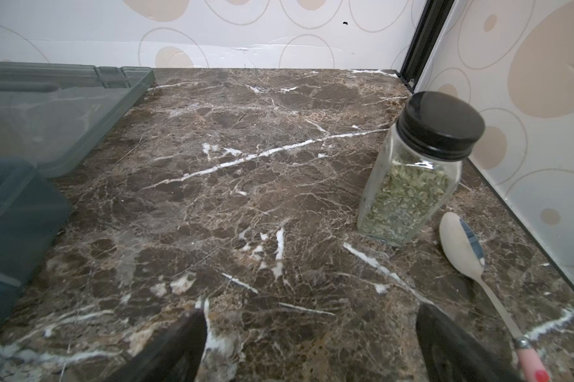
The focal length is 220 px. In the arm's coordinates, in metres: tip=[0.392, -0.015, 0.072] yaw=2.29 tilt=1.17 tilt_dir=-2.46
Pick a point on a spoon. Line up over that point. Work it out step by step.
Spoon: at (463, 251)
Going straight down, the gripper lands at: (303, 342)
Gap right in the picture ≈ 0.130 m
Gap up in the picture ≈ 0.058 m
Picture right, in the arm's axes = (cos(yaw), sin(yaw)) = (cos(2.29), sin(2.29)) = (-0.659, 0.752)
Picture up, in the arm's axes = (-sin(yaw), cos(yaw)) = (-0.752, -0.659)
Move = gap right × picture right + gap up × picture up = 0.130 × (-0.659, 0.752) + 0.058 × (-0.752, -0.659) = (-0.129, 0.060) m
Target = tip + move = (0.392, -0.015) + (-0.129, 0.060) = (0.263, 0.045) m
Length of the move = √((-0.129)² + 0.060²) = 0.142 m
Lined up to begin with (within 0.02 m)? 0.142 ≥ 0.02, so no
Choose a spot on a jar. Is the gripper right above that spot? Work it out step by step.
Jar: at (435, 133)
Going straight down, the gripper lands at: (303, 342)
Gap right in the picture ≈ 0.059 m
Gap up in the picture ≈ 0.068 m
Picture right, in the arm's axes = (cos(yaw), sin(yaw)) = (cos(2.29), sin(2.29)) = (-0.659, 0.752)
Picture up, in the arm's axes = (-sin(yaw), cos(yaw)) = (-0.752, -0.659)
Move = gap right × picture right + gap up × picture up = 0.059 × (-0.659, 0.752) + 0.068 × (-0.752, -0.659) = (-0.090, 0.000) m
Target = tip + move = (0.392, -0.015) + (-0.090, 0.000) = (0.302, -0.015) m
Length of the move = √((-0.090)² + 0.000²) = 0.090 m
Lined up (within 0.02 m)? 0.090 ≥ 0.02, so no
